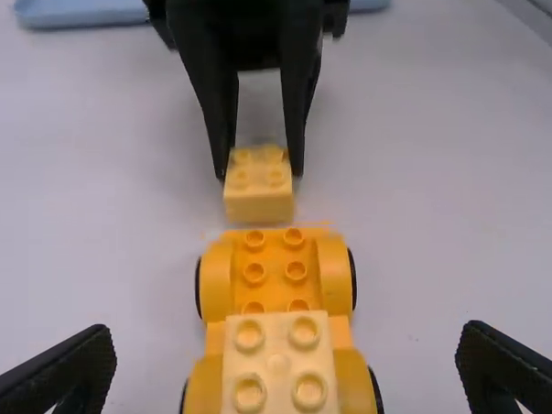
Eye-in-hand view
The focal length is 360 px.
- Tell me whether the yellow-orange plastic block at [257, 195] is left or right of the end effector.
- left
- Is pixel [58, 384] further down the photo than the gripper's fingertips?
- yes
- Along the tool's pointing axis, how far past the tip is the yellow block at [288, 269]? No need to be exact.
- 5 cm
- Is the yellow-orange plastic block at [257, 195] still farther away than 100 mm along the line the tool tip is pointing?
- no
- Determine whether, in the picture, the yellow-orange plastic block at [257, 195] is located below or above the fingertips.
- above
